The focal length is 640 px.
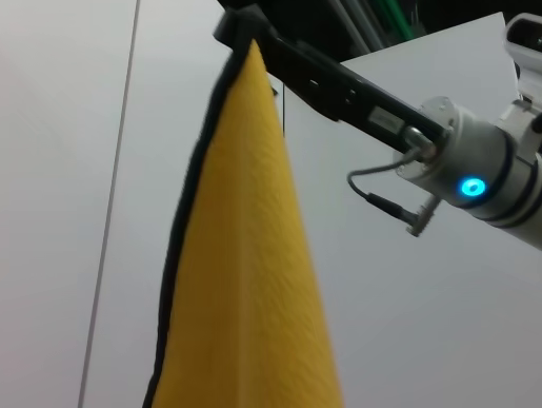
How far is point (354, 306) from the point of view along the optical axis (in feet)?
3.195

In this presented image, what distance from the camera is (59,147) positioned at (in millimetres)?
649

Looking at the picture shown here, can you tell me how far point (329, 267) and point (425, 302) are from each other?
0.163 m

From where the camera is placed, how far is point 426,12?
3.248 m

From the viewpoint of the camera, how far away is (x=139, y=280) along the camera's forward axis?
2.366 feet

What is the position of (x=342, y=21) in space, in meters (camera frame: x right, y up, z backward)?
(0.338, 0.862, -3.019)

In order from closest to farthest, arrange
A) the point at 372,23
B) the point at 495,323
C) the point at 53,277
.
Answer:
the point at 53,277 → the point at 495,323 → the point at 372,23

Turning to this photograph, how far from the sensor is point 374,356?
92.7cm

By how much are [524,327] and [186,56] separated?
594 millimetres

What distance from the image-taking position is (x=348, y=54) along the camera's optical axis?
3336mm

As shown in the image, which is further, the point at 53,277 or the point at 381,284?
the point at 381,284

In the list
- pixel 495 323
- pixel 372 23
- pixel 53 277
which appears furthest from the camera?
pixel 372 23

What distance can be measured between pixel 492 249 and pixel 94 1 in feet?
2.045

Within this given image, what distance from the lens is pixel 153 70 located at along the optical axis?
2.731ft

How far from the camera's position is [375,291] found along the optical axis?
96.8 centimetres

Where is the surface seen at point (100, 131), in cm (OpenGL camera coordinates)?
(-18.9, 8.1, -71.2)

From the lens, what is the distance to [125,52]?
0.786 metres

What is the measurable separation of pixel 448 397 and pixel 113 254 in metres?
0.483

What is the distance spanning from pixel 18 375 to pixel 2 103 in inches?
9.60

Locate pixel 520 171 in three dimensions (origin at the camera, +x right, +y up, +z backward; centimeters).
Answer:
(17.3, 2.3, -44.6)

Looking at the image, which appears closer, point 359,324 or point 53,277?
point 53,277

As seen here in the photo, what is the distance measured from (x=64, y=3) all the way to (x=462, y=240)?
62.1 cm
